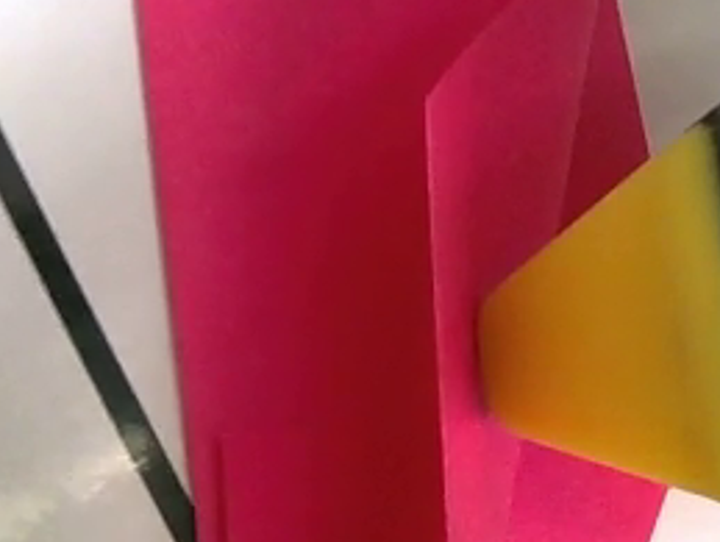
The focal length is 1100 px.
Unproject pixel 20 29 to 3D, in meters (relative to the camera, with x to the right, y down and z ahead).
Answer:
(-0.039, -0.028, 0.132)

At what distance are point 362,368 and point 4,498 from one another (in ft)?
0.15

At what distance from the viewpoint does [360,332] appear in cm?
14.4

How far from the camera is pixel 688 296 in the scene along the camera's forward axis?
0.10m

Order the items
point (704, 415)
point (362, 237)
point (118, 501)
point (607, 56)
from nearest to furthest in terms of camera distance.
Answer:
point (704, 415)
point (118, 501)
point (362, 237)
point (607, 56)

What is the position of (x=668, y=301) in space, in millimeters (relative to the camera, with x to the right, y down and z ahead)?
(28, 3, 99)

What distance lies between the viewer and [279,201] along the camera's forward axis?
145 millimetres

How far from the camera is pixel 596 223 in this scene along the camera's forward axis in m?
0.11

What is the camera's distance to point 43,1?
0.13 metres

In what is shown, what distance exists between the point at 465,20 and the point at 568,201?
0.03m

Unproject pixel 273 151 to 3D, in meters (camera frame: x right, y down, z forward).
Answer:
(-0.011, -0.016, 0.147)

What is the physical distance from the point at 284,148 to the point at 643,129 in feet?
0.25

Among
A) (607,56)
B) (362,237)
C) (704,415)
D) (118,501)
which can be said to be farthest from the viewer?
(607,56)

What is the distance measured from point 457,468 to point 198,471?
0.099 feet

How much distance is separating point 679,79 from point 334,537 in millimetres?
115

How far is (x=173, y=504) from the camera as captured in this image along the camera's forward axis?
12.8cm

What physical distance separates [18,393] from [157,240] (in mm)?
25

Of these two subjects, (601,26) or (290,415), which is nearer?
(290,415)

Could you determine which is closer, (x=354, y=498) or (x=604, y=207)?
(x=604, y=207)

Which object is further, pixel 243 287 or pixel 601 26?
pixel 601 26

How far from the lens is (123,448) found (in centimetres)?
12.6

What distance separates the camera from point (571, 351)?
0.367 ft

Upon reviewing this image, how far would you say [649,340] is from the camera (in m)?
0.10
